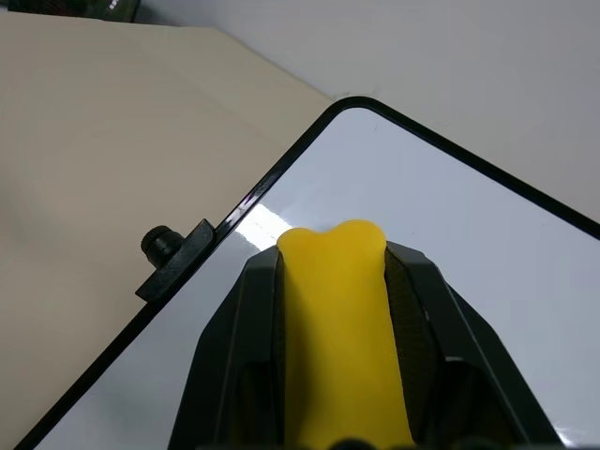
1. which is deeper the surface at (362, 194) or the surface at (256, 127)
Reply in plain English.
The surface at (256, 127) lies farther out.
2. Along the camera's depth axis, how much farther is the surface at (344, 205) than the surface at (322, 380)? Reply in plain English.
The surface at (344, 205) sits 46 mm further back.
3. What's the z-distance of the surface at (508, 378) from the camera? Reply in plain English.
About 60 mm.
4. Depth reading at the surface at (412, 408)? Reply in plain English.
It's roughly 74 mm from the lens.
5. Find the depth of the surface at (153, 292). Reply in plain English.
Roughly 124 mm.
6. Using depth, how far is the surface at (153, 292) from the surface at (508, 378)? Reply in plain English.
Around 105 mm.
